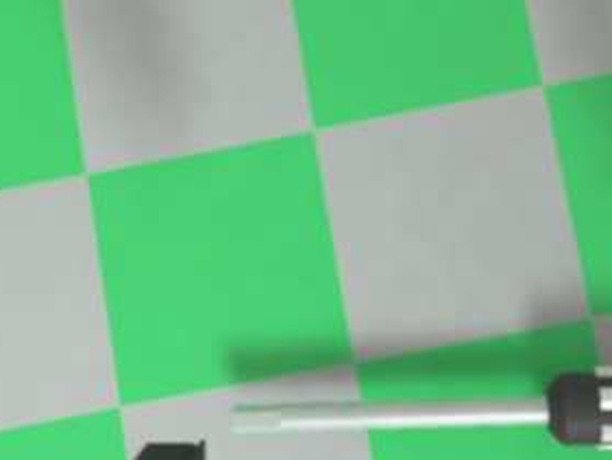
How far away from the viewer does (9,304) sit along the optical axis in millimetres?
202

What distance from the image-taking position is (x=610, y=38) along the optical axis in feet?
0.597

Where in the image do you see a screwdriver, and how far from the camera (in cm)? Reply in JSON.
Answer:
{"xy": [584, 408], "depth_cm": 16.3}

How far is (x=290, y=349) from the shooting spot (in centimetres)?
19.0

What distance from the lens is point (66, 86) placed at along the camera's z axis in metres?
0.204
